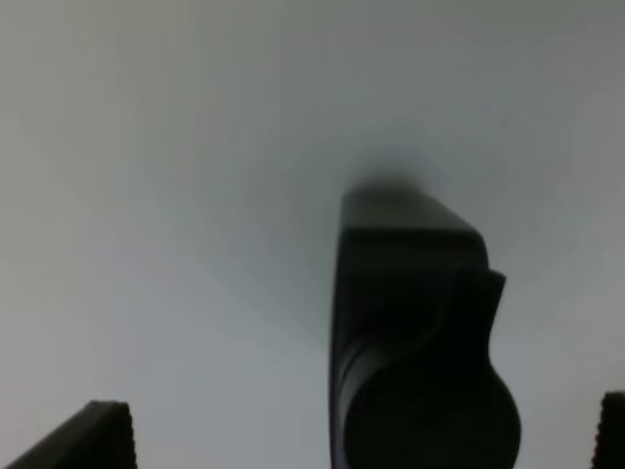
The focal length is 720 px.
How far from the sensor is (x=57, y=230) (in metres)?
0.264

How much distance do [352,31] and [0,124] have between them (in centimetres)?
12.7

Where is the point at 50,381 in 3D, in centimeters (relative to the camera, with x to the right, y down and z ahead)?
(-9.6, 5.4, 27.2)

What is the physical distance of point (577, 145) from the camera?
249 mm

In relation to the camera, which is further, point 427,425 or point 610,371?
point 610,371

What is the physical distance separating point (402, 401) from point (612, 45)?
17.5 centimetres

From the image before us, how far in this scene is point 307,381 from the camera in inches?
10.53

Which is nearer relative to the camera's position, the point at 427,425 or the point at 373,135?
the point at 427,425

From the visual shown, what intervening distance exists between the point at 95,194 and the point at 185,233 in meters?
0.034

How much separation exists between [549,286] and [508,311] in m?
0.017

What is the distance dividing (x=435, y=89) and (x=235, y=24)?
0.237ft

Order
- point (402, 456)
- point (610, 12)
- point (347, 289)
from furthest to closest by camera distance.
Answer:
1. point (610, 12)
2. point (347, 289)
3. point (402, 456)

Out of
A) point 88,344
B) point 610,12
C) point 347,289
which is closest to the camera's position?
point 347,289

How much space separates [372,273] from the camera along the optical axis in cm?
15.6

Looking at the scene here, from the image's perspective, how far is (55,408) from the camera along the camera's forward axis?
0.274 m

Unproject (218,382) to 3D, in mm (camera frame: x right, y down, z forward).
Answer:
(-35, 55, 269)

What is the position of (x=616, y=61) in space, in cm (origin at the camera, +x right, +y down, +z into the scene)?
(10.3, -5.9, 24.5)

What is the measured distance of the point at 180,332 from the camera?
0.876ft

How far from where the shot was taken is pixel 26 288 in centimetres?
26.8

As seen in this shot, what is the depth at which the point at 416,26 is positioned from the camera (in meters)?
0.247

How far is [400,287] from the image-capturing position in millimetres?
154

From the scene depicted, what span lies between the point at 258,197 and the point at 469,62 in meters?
0.087

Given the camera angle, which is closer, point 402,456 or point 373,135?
point 402,456
